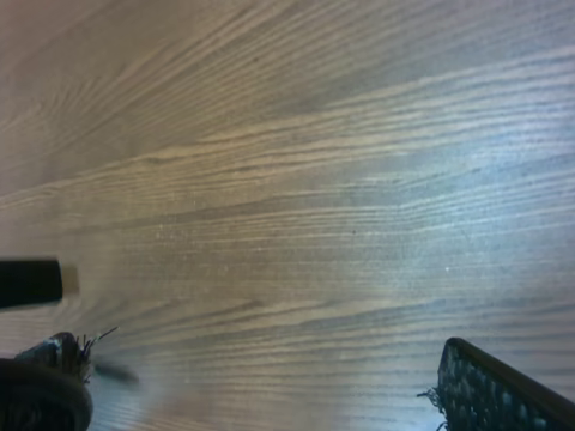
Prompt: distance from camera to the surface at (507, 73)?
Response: 0.269 meters or so.

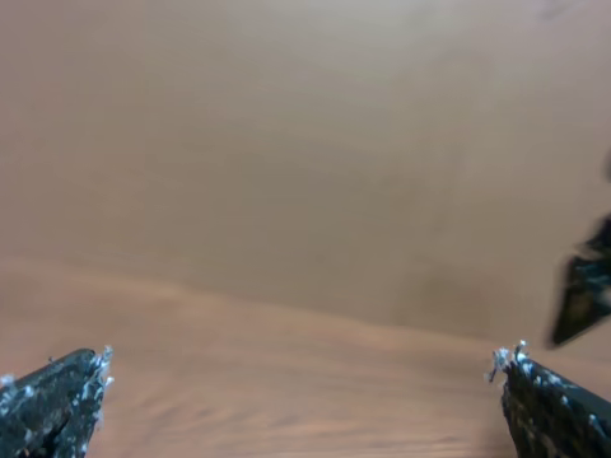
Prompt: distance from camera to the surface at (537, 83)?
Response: 0.603 meters or so.

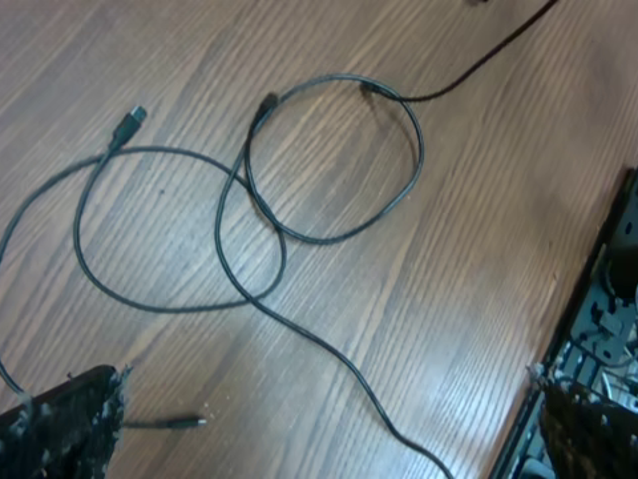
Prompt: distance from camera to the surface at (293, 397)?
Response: 0.411 meters or so.

